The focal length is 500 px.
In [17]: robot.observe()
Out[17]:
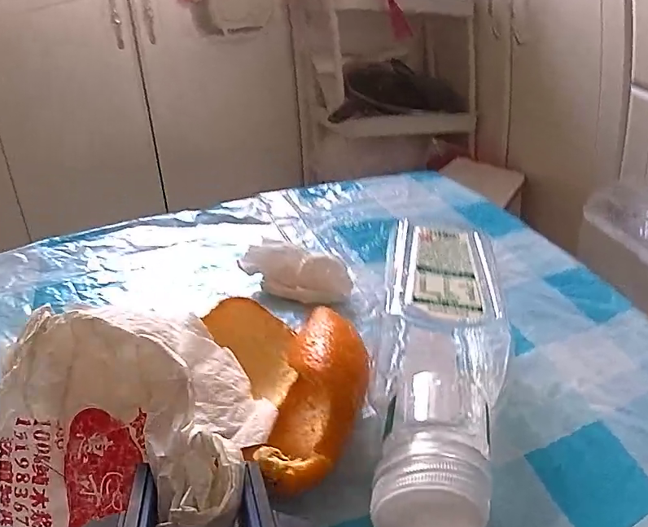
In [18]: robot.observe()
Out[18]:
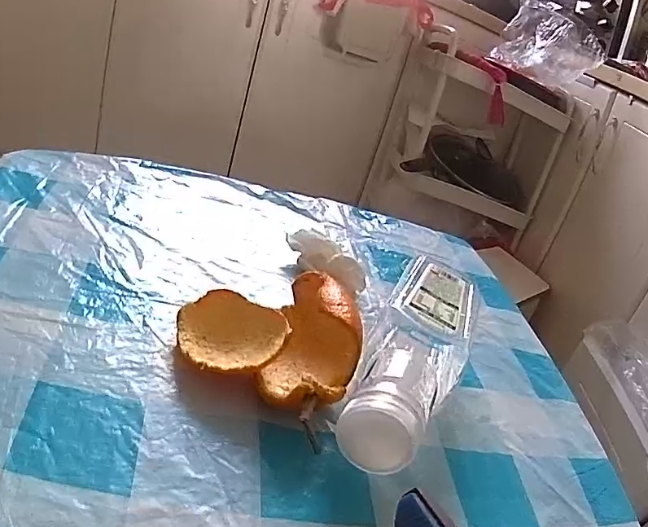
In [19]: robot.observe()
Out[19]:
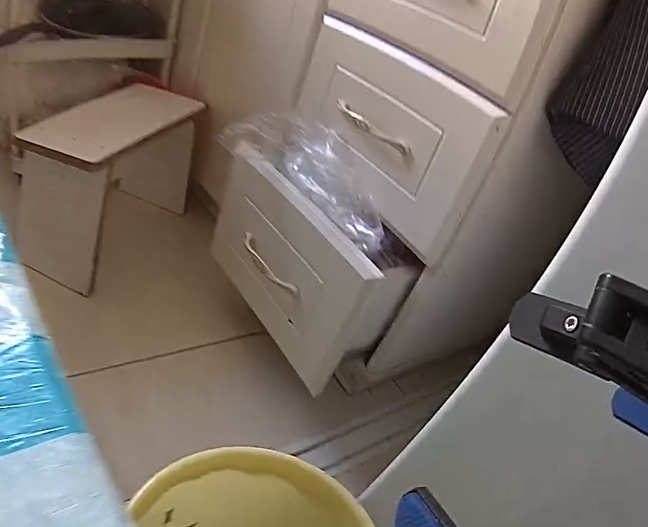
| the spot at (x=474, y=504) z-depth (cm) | 41.6 |
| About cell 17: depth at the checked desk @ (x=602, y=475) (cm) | 18.1 |
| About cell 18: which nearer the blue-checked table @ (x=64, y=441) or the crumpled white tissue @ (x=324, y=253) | blue-checked table |
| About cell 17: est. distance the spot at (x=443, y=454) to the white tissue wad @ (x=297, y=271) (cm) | 16.5 |
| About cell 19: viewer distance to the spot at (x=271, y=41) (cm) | 77.2 |
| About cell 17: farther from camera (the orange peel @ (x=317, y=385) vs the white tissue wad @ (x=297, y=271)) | white tissue wad |
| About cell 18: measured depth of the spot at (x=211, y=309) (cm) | 27.0 |
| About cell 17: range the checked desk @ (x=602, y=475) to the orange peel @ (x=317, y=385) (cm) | 13.5 |
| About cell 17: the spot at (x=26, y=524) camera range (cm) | 11.7 |
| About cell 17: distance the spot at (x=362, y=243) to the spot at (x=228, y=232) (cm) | 9.7 |
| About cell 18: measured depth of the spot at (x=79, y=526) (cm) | 15.0 |
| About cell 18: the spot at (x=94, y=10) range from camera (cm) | 103.8 |
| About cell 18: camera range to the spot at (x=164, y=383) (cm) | 23.1 |
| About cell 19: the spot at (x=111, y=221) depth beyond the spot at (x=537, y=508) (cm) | 57.6 |
